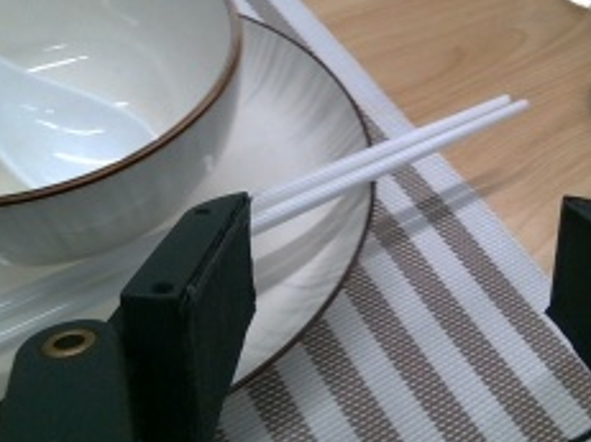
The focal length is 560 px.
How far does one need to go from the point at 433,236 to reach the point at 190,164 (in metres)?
0.10

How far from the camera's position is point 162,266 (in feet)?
0.26

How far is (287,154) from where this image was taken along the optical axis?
0.22 m

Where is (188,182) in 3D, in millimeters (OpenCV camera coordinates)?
(-29, -11, 157)

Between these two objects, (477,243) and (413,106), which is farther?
(413,106)

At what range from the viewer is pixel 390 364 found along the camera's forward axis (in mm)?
183

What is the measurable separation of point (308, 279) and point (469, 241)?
7.1 centimetres

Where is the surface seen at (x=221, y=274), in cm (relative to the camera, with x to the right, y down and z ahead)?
(-1.1, 0.8, 8.4)

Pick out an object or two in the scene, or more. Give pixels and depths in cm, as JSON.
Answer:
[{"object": "plate", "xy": [326, 129], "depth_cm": 21.2}, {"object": "spoon bowl", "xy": [47, 65], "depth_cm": 19.4}]

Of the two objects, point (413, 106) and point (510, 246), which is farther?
point (413, 106)

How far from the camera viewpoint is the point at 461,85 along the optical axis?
26.1 cm

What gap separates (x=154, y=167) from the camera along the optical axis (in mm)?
138

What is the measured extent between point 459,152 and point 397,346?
9.6 cm

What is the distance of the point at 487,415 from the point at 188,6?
167 millimetres

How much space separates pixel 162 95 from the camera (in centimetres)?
20.8

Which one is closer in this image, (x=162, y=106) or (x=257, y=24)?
(x=162, y=106)

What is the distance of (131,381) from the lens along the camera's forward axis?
0.07 metres

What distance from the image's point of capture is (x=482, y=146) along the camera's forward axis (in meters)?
0.24
